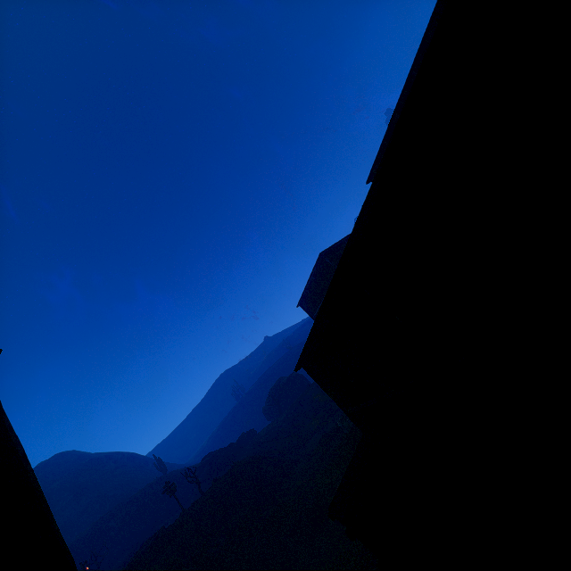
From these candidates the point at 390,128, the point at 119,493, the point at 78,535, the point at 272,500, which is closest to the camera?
the point at 390,128

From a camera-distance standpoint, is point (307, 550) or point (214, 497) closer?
point (307, 550)

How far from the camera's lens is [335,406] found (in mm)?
39562

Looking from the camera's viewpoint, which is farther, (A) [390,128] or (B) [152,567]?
(B) [152,567]

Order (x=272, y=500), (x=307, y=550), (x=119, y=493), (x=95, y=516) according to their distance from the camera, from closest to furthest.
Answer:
(x=307, y=550) → (x=272, y=500) → (x=95, y=516) → (x=119, y=493)

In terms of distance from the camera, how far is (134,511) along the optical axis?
137 ft

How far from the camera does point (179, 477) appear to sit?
48344 mm

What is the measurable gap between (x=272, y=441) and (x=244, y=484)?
14524 millimetres

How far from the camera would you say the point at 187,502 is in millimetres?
39906

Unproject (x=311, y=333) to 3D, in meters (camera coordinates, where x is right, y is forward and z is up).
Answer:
(0.62, 6.73, -1.13)

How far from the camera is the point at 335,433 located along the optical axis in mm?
28469

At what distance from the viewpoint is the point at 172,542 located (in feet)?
70.4

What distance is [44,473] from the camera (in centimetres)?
6181

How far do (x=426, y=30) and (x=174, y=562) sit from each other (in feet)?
97.8

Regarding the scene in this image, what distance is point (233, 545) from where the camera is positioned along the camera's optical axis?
19531mm

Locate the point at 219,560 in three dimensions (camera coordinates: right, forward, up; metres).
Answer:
(-4.21, 18.31, -17.65)

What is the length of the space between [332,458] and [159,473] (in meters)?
59.7

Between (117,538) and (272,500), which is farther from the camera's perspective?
(117,538)

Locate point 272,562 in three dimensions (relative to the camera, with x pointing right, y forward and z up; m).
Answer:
(-0.82, 18.11, -17.57)

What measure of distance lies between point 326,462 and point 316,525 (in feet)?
14.2

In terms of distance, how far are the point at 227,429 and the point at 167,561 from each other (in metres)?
64.4

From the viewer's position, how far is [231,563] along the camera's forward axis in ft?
59.7

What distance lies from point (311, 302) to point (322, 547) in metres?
17.9
